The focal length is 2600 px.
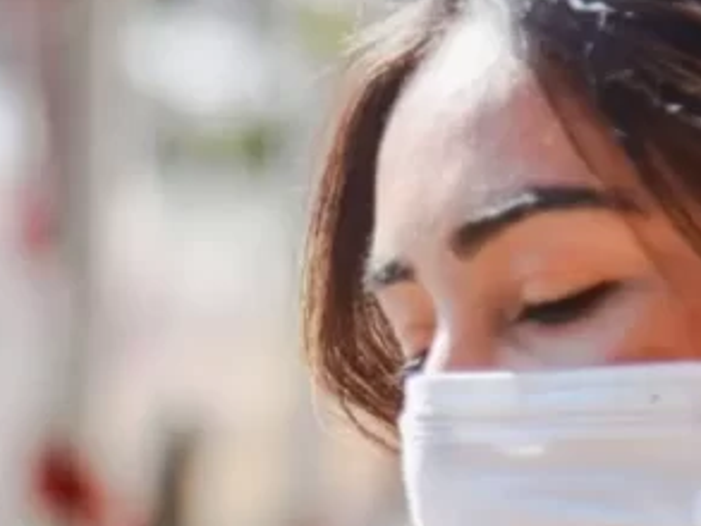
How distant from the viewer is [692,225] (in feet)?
5.14

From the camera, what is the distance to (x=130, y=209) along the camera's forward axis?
7.86 m

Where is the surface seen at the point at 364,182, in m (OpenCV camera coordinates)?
(0.01, -0.06, 1.84)

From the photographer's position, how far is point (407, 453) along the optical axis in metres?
1.74

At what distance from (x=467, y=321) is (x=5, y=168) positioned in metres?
5.67

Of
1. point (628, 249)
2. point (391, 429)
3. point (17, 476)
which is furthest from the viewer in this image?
point (17, 476)

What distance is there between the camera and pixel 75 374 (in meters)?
7.51

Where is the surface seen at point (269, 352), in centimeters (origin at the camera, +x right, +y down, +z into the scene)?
(-30, 33, 962)

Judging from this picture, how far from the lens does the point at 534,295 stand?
1.60 metres

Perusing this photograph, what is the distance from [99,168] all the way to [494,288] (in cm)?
608

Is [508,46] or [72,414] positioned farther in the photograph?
[72,414]

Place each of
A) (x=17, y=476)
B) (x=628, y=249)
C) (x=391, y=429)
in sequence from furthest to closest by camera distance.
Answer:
(x=17, y=476), (x=391, y=429), (x=628, y=249)

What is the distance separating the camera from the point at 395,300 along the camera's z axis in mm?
1689

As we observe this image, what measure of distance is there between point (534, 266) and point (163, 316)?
6.74 metres

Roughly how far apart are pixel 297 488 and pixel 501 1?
855cm

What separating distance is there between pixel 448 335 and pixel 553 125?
6.1 inches

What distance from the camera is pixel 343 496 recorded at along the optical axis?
35.3 ft

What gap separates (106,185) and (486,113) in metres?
6.06

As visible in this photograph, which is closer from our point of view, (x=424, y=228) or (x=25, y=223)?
(x=424, y=228)

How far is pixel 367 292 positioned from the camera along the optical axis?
6.15 ft

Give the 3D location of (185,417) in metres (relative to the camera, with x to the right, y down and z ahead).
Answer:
(-0.55, 0.51, 8.59)

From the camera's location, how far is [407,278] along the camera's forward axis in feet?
5.43

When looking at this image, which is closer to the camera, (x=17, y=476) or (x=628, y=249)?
(x=628, y=249)
